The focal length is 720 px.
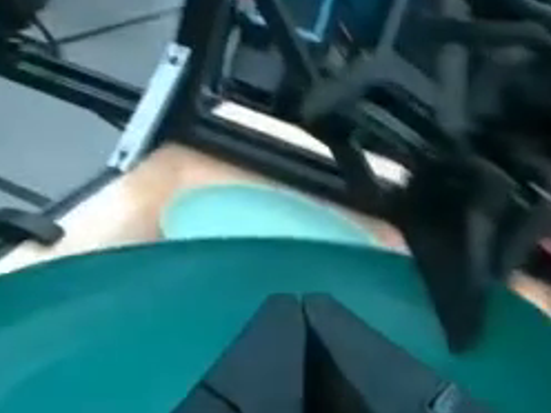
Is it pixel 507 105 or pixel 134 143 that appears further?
pixel 134 143

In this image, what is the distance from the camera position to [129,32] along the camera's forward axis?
3.709 meters

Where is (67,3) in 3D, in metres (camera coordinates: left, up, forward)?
(1.126, 1.098, 3.801)

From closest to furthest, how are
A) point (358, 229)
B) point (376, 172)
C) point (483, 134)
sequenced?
1. point (483, 134)
2. point (358, 229)
3. point (376, 172)

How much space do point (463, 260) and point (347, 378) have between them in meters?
0.252

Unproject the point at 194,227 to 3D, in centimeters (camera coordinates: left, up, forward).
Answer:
(7.0, -1.8, 60.8)

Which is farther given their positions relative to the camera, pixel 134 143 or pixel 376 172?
pixel 376 172

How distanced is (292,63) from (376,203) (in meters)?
0.167

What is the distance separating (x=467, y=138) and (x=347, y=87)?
60 mm

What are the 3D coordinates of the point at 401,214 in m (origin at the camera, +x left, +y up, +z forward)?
(-0.058, -0.004, 0.342)

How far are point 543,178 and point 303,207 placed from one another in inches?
13.80

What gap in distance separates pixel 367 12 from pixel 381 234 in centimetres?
202.2

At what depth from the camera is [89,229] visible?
0.581 meters

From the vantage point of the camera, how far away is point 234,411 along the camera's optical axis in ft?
0.223

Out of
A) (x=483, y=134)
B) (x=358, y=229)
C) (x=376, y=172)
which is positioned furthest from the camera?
(x=376, y=172)

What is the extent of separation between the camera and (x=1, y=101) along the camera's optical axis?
270.6 centimetres

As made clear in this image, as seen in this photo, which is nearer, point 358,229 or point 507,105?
point 507,105

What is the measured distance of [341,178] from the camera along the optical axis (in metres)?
0.778

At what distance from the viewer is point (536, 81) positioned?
32.7 cm

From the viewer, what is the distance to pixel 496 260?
322 mm

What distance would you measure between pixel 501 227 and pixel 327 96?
96 mm

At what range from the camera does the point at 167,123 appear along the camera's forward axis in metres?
0.766

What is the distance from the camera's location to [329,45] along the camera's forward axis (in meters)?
2.684
